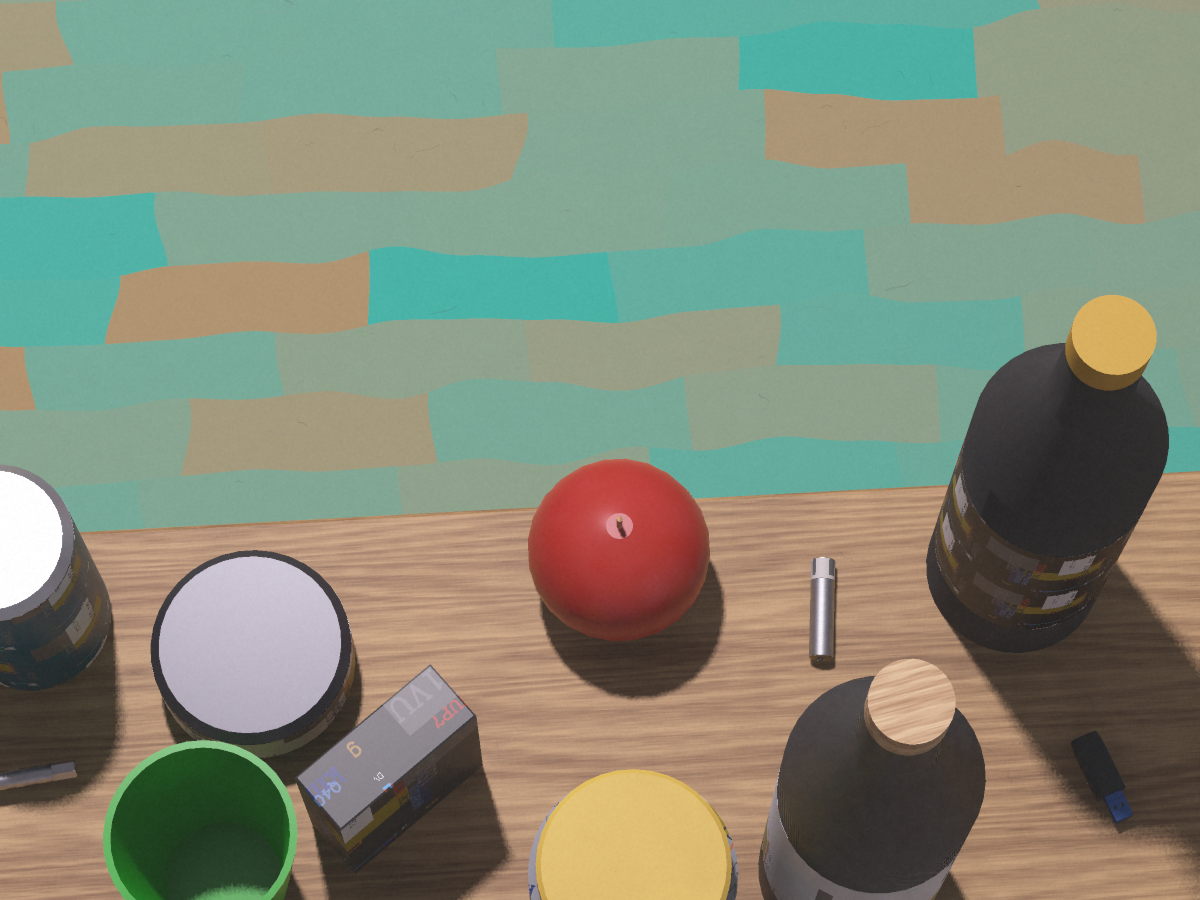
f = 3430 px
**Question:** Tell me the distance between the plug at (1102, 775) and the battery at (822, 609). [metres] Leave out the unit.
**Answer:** 0.14

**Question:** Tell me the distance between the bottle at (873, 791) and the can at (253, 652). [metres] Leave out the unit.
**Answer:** 0.33

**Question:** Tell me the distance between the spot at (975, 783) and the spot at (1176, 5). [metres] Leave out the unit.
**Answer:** 1.20

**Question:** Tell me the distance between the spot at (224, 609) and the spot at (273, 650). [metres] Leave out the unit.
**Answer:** 0.03

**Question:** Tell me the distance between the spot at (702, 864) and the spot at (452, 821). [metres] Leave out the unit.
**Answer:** 0.17

